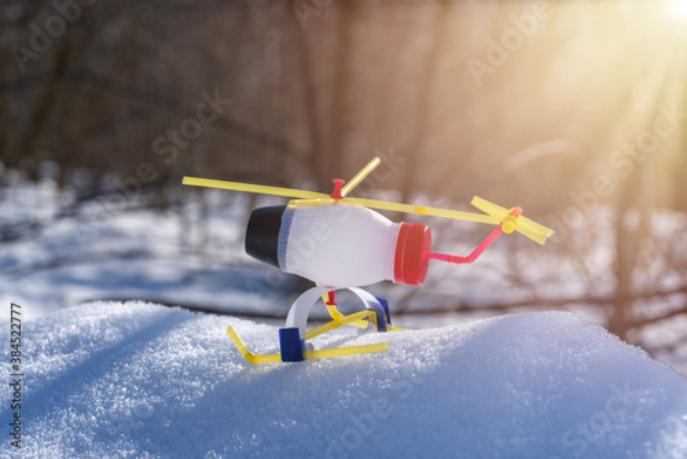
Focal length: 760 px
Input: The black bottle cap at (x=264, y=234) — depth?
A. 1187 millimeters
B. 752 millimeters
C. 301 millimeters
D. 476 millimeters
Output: D
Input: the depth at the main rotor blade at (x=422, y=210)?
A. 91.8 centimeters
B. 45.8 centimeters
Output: B
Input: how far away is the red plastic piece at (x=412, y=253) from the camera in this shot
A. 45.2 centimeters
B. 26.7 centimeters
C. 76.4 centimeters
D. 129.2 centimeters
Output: A
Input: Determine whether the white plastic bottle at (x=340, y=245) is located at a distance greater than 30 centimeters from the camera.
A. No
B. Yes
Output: B
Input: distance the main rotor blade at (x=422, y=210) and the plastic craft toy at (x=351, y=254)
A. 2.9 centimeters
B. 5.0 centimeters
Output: B
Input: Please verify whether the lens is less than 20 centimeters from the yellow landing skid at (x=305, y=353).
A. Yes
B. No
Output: B
